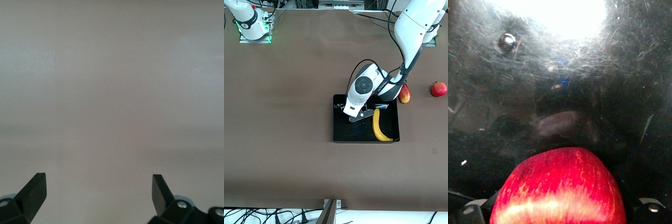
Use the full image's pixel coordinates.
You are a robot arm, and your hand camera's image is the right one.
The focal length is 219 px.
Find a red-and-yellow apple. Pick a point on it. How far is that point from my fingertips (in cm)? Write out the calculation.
Where the fingertips would meet: at (567, 182), depth ≈ 16.4 cm
Red-and-yellow apple: at (559, 193), depth ≈ 8.5 cm
Forward = object depth − fingertip depth = 8.5 − 16.4 = -7.9 cm
Right of the fingertips ≈ 0.2 cm
Down from the fingertips ≈ -2.6 cm
Total distance = √(forward² + right² + down²) = √((-7.9)² + 0.2² + (-2.6)²) = 8.3 cm
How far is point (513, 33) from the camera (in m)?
0.129
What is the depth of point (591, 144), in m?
0.149
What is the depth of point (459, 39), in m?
0.128
